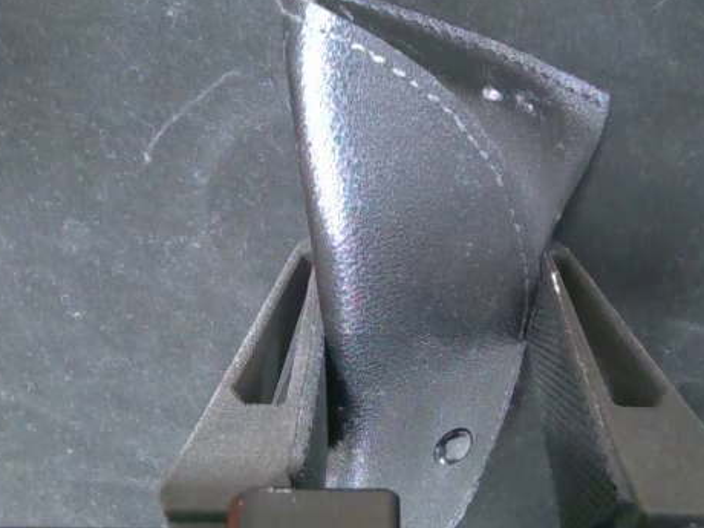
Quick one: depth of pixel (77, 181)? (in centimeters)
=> Around 13.4 cm.
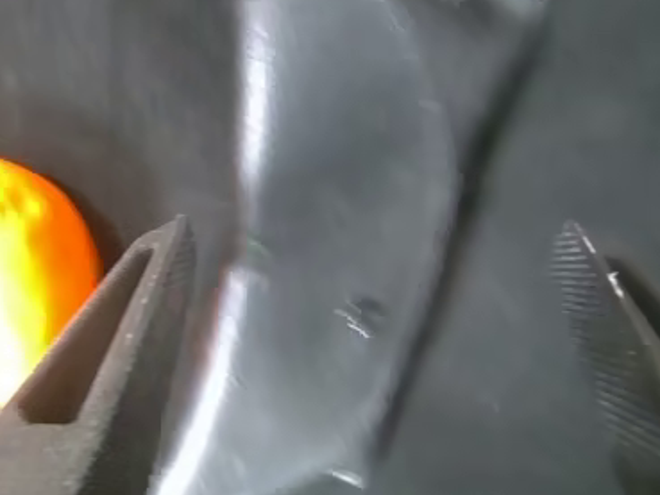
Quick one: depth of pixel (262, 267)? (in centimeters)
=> Around 18.0 cm.
